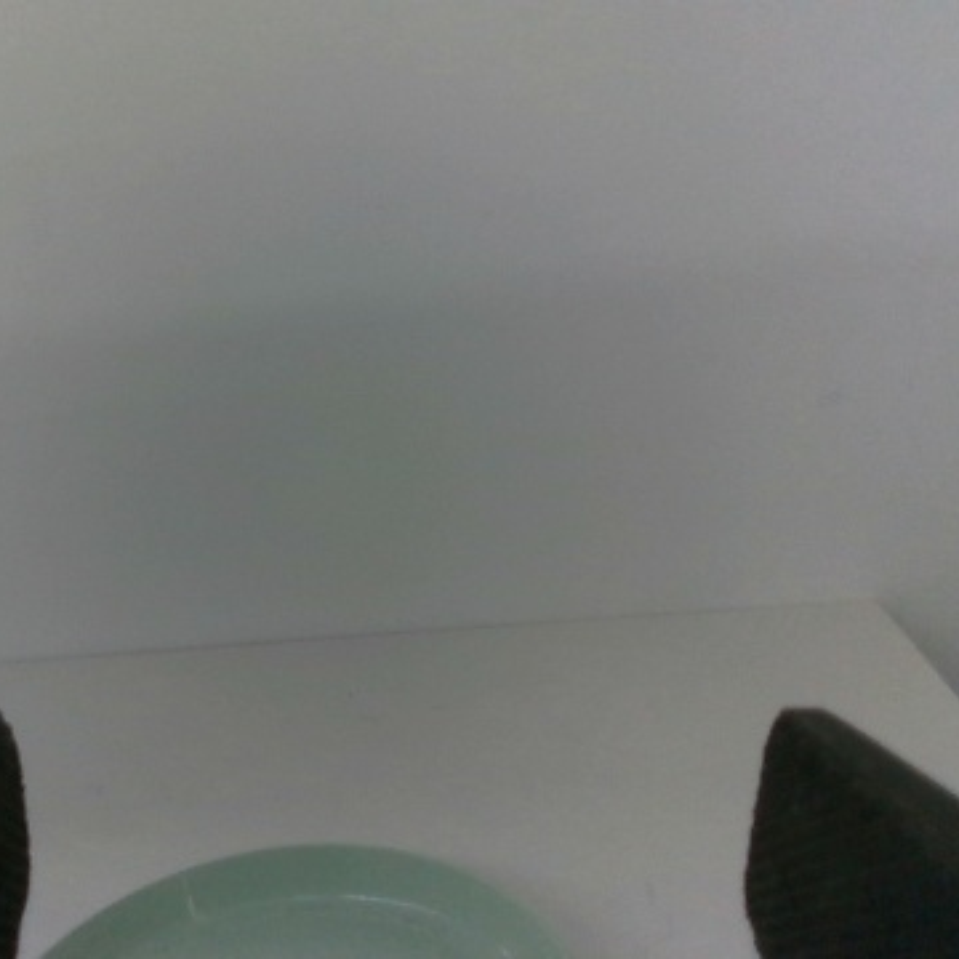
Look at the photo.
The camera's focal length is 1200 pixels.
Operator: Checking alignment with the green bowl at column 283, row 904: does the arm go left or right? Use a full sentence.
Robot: To bring the tool in line with the green bowl at column 283, row 904, nudge it left.
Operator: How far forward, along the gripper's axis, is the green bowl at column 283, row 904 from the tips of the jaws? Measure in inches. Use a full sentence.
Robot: The approach-axis offset between the TCP and the green bowl at column 283, row 904 is 10.3 in.
